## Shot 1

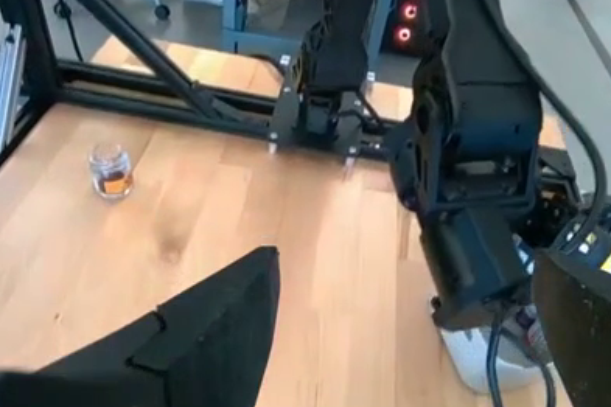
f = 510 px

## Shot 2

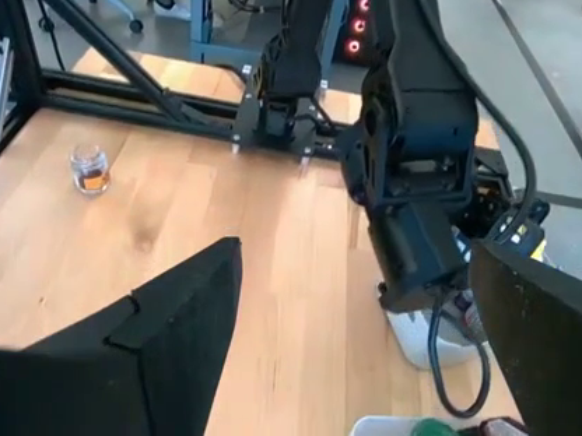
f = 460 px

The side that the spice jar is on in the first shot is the left.
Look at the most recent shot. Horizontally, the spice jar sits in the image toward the left.
